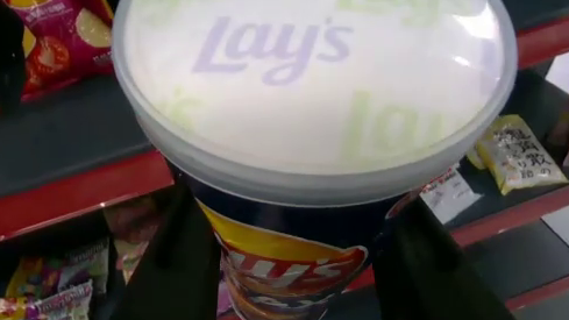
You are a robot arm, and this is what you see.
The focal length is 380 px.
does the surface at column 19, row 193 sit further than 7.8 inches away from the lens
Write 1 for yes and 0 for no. 1
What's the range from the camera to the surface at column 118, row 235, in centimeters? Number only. 79.9
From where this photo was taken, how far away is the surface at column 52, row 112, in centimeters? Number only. 45.1
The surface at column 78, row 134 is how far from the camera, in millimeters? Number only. 407
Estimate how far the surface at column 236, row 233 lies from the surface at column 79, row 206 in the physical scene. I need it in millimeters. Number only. 356
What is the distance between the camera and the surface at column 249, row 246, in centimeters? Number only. 7.4
